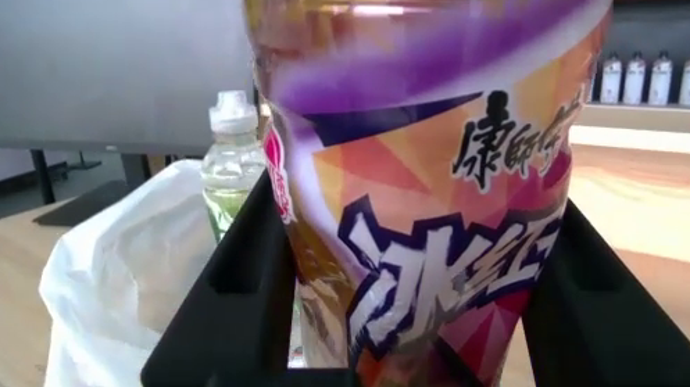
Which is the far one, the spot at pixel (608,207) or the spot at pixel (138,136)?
the spot at pixel (138,136)
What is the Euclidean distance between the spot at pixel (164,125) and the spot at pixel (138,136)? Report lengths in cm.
5.5 cm
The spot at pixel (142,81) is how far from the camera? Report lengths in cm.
73.0 cm
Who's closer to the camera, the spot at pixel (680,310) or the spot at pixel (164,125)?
the spot at pixel (680,310)
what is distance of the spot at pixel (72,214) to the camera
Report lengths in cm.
78.5 cm
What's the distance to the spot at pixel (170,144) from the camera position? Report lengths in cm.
74.3 cm
